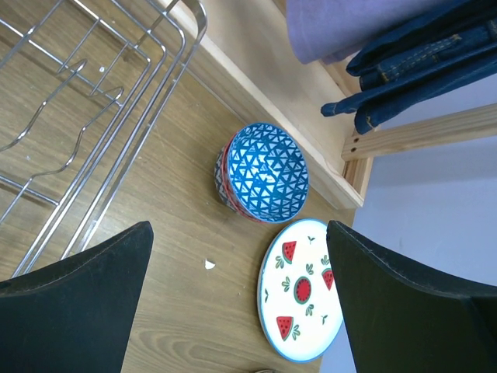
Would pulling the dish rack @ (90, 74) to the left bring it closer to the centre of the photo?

No

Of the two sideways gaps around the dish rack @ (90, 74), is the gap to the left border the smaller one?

Yes

